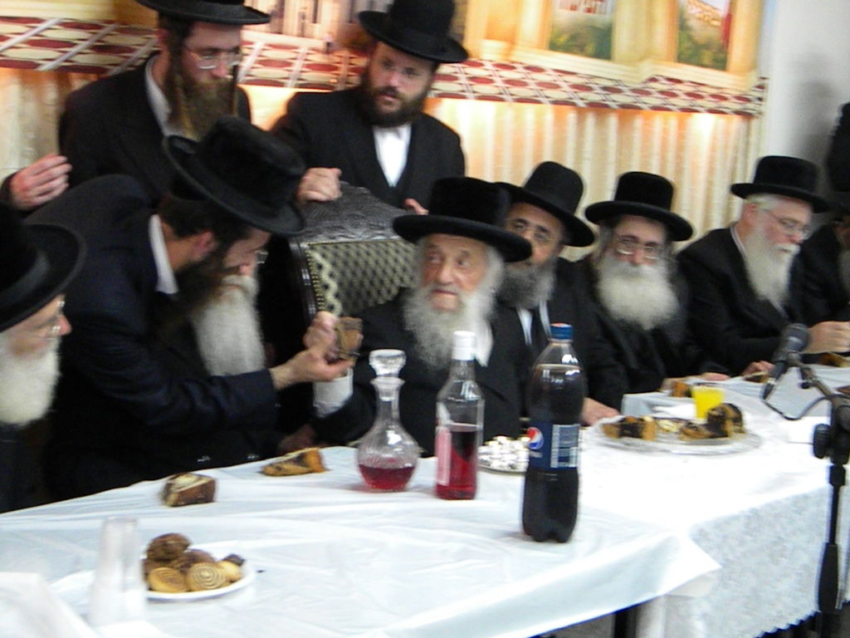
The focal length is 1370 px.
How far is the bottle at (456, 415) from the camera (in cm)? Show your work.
Edges: (463, 330), (454, 499)
Real size across the line of sight ~ 29.1 cm
Apparent size = sqrt((463 - 454)**2 + (499 - 330)**2) = 169 px
Depth = focal length * real size / apparent size = 1370 * 29.1 / 169 = 235.9 cm
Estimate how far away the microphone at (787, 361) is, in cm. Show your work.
Edges: (792, 323), (765, 401)
Real size across the line of sight ~ 16.8 cm
Apparent size = sqrt((792 - 765)**2 + (401 - 323)**2) = 83 px
Depth = focal length * real size / apparent size = 1370 * 16.8 / 83 = 277.3 cm
